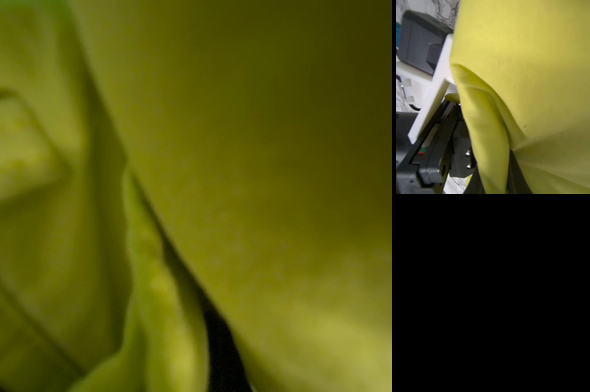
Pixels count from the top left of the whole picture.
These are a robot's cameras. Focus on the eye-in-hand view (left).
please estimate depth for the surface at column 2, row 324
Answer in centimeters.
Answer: The camera is 6.2 cm from the surface at column 2, row 324.
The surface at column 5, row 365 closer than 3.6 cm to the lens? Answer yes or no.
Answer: No.
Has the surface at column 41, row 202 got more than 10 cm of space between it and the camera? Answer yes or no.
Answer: No.
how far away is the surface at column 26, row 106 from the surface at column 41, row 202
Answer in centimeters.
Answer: That's roughly 2.3 cm.
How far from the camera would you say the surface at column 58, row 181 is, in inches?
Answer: Around 2.4 in.
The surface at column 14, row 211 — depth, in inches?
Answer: The depth is 2.3 in.
